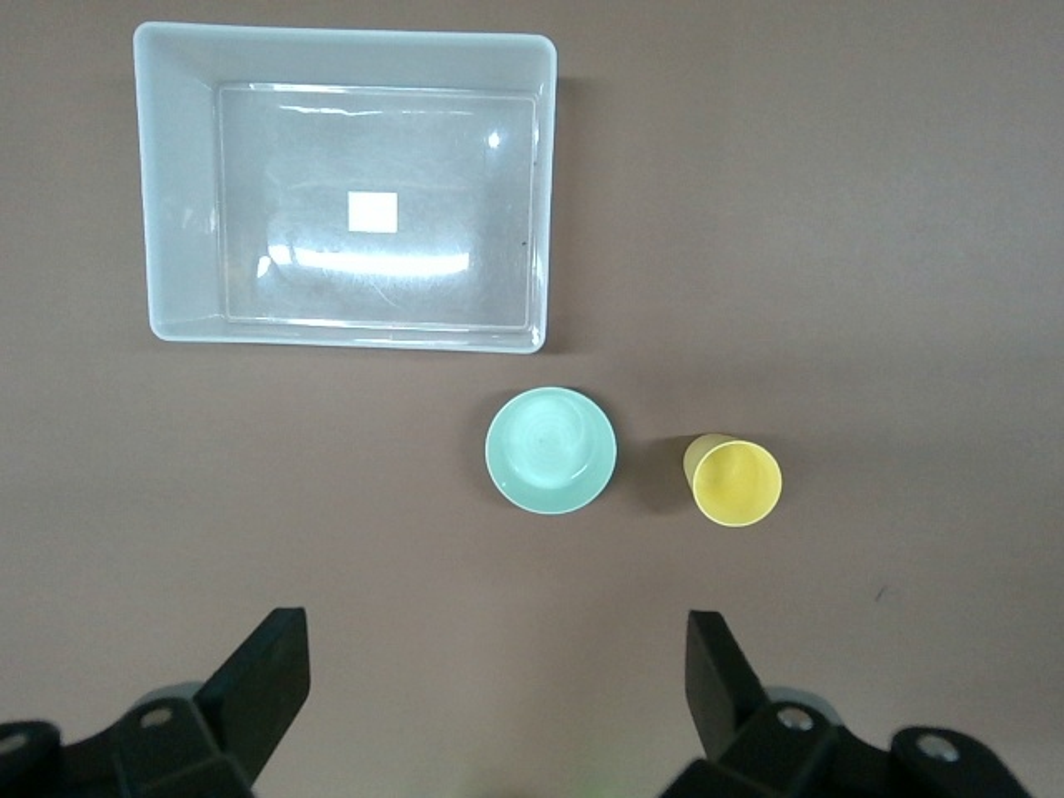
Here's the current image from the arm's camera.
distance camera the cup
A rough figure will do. 604 millimetres.
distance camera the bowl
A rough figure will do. 631 millimetres.
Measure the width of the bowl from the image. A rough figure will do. 126 millimetres.
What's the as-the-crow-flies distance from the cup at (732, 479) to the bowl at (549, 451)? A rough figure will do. 175 millimetres.
